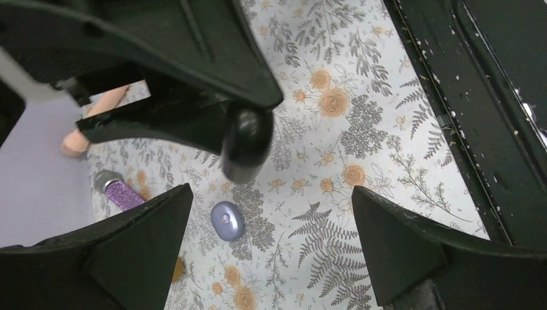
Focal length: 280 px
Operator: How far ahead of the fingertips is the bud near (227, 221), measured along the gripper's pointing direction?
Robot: Roughly 11.7 centimetres.
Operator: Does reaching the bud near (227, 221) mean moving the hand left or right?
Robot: Left.
